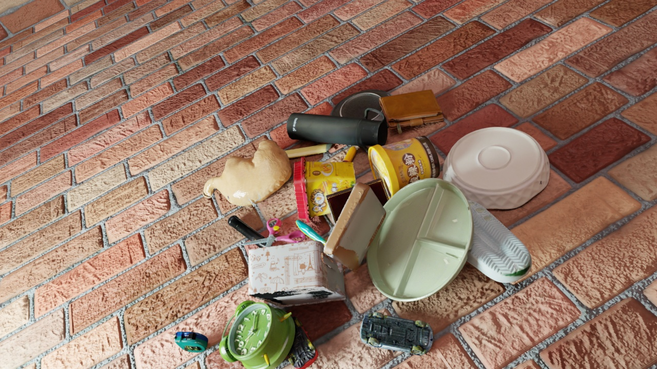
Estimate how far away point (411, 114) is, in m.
1.093
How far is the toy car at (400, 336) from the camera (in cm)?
78.3
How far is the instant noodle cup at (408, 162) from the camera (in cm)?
96.6
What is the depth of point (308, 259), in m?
0.751
